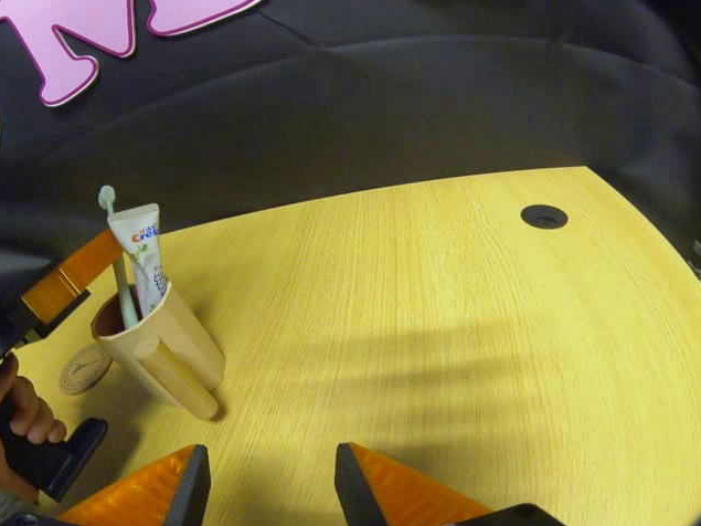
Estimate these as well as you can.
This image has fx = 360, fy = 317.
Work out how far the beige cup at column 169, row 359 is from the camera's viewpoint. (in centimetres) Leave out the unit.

19.2

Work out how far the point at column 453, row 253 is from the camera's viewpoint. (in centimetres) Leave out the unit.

32.8

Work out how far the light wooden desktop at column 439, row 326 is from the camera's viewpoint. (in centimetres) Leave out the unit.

25.9

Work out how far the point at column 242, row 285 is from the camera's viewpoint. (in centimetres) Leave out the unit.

37.4

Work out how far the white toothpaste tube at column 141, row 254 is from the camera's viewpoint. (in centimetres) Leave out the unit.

21.0

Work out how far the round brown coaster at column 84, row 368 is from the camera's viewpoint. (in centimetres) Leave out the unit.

31.4

